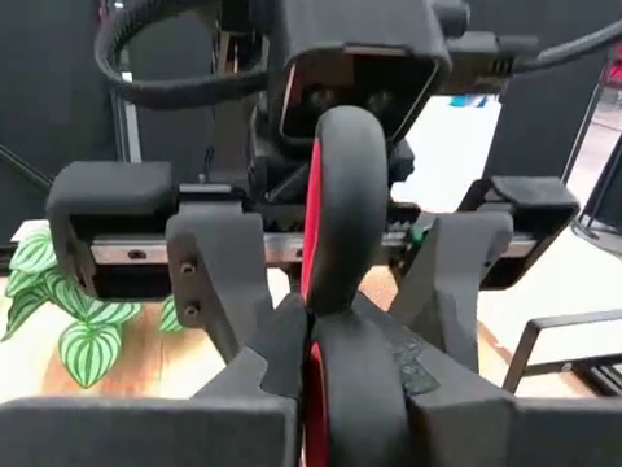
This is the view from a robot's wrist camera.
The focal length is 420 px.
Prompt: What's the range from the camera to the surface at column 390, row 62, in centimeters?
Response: 12.3 cm

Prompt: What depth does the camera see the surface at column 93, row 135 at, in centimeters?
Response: 130.2 cm

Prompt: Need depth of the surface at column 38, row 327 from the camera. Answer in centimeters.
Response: 48.7 cm

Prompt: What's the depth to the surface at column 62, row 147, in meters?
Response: 1.294 m

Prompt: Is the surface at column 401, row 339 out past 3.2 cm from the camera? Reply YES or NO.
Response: YES

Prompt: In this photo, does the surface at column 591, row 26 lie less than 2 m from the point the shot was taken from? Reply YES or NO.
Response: YES

